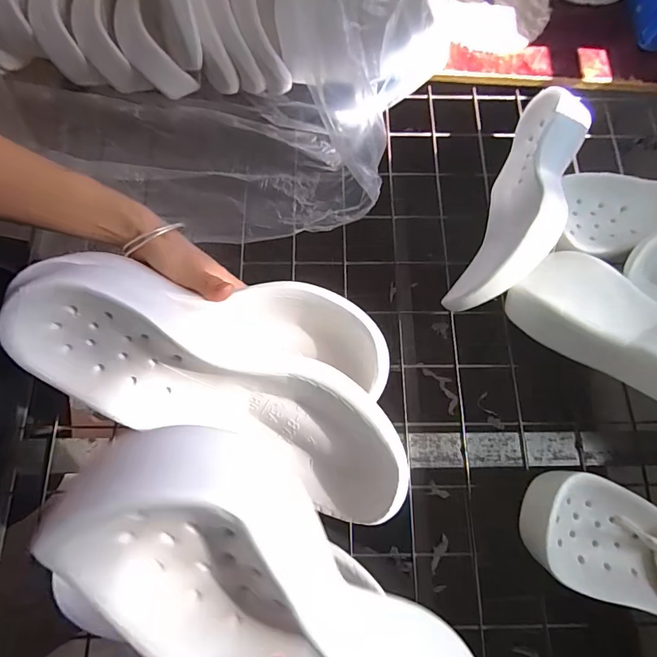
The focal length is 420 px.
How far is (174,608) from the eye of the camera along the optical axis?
207 millimetres

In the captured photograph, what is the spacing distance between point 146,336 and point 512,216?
0.447 m

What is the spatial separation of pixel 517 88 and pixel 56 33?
0.605 meters

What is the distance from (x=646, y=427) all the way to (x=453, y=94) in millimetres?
504

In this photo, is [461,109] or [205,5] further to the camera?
[461,109]

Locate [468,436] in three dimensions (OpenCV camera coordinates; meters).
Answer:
(0.158, 0.122, 0.471)

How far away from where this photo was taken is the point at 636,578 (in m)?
0.402

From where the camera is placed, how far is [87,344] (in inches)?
12.59

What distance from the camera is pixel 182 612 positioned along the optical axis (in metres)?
0.209

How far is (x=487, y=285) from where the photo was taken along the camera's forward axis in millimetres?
415

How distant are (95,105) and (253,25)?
241mm

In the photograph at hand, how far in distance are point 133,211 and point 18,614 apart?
421 mm

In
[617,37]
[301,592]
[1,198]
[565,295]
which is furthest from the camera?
[617,37]

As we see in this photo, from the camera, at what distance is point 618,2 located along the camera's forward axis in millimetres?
613

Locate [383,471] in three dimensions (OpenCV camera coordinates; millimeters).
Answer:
(41, 108, 313)

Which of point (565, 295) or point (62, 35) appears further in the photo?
point (62, 35)

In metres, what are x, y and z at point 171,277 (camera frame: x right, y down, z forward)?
(-0.134, -0.044, 0.355)

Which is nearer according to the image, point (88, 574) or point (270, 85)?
point (88, 574)

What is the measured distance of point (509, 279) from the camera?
41.5 cm

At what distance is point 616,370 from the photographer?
41.7 centimetres

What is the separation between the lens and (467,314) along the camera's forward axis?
51.2 centimetres

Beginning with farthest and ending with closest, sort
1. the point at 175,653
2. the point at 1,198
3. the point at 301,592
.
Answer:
the point at 1,198
the point at 175,653
the point at 301,592

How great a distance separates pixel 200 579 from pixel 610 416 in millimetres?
467
